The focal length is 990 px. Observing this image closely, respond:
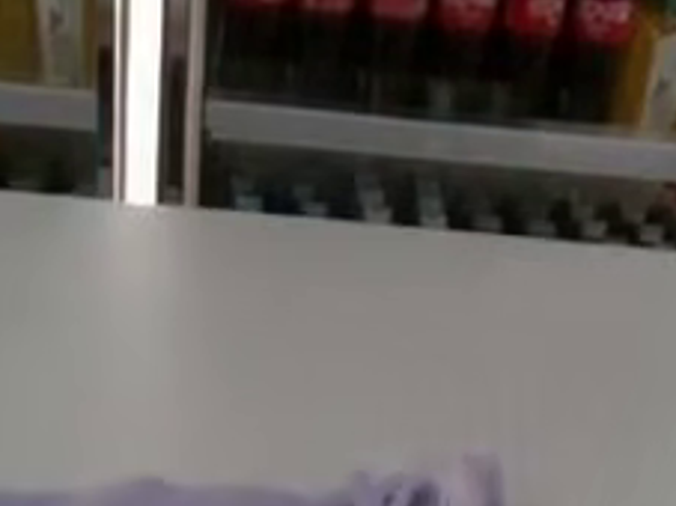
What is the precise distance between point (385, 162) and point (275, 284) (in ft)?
2.853

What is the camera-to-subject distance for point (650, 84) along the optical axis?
104.8cm

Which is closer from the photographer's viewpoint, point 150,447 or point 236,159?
point 150,447

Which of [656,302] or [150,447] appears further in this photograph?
[656,302]

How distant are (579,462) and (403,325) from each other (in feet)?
0.355

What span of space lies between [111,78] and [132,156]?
0.071m

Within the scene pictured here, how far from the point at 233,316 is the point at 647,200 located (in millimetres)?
1028

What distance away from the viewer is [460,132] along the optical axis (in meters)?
1.031

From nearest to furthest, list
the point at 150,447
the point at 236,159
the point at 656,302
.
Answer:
the point at 150,447
the point at 656,302
the point at 236,159

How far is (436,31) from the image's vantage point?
1.034 metres

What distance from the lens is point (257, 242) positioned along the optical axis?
0.480 m

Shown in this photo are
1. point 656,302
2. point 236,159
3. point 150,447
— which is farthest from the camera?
point 236,159

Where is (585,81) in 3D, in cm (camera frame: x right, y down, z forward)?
(26.1, -17.8, 105.7)

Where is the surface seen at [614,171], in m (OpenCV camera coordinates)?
(0.296, -0.085, 1.059)

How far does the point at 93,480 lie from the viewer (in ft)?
0.953

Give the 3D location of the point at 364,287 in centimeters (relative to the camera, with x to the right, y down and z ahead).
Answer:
(1.2, 1.6, 44.5)

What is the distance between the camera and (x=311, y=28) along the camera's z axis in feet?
3.351

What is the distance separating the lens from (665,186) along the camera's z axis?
1.313m

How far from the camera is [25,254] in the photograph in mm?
439

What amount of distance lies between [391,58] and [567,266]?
0.579 meters

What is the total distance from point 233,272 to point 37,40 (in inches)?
25.89

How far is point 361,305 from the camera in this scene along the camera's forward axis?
16.81 inches
